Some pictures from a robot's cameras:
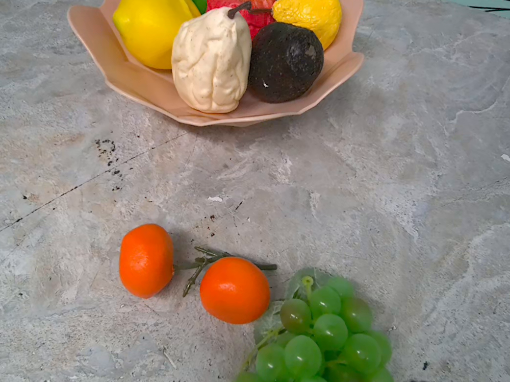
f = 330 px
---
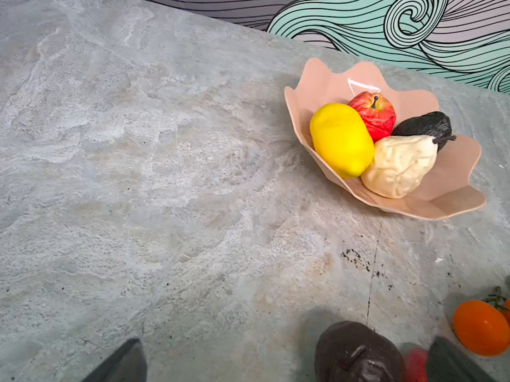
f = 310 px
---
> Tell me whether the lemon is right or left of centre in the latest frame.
right
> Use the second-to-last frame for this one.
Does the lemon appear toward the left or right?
left
